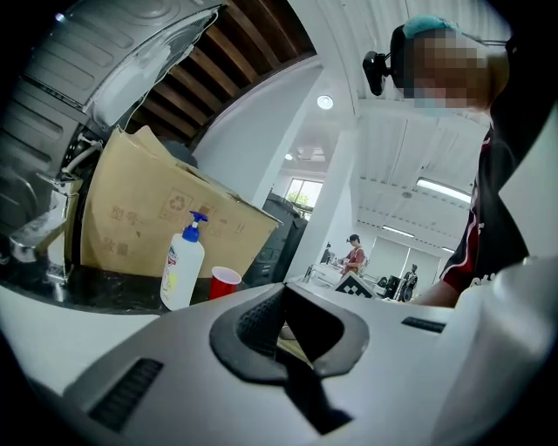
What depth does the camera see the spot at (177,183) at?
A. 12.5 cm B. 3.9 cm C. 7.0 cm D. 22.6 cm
D
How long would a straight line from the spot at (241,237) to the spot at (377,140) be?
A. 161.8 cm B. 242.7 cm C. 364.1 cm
B
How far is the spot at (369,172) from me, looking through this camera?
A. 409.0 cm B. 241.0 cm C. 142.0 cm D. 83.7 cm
B
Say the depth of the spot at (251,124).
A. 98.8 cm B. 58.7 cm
A
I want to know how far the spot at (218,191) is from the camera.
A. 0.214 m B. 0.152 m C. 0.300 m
C
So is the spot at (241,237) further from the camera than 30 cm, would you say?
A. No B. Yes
B
